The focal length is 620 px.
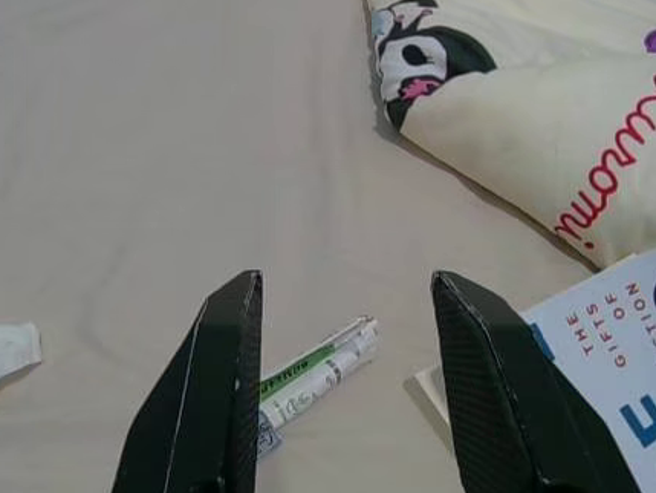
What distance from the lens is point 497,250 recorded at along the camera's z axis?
19.41 inches

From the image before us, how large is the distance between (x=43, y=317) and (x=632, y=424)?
0.381 meters

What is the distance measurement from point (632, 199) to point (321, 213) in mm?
225

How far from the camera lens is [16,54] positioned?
0.549 meters

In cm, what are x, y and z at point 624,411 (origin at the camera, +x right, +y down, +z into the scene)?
(18.4, 10.2, 40.2)

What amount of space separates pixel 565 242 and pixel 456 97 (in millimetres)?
145

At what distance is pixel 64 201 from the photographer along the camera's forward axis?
46.1cm

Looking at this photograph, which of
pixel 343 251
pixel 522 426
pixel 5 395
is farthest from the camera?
pixel 343 251

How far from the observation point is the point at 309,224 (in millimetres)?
483

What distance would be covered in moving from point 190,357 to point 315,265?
379mm

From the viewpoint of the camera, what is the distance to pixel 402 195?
513 millimetres

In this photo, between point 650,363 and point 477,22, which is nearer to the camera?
point 650,363

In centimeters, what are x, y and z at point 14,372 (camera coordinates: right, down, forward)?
(-19.4, 7.8, 38.1)

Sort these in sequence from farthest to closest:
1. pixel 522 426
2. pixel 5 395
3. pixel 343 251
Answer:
pixel 343 251 > pixel 5 395 > pixel 522 426

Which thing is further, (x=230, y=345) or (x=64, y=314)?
(x=64, y=314)

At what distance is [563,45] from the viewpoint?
1.909 feet

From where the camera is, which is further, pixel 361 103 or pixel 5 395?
pixel 361 103

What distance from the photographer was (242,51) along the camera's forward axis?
23.54 inches

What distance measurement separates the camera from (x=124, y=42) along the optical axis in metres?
0.582

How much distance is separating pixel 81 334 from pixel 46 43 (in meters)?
0.314

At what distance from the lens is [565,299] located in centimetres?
41.1

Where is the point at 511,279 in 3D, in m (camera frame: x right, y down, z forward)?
(0.138, 0.024, 0.479)
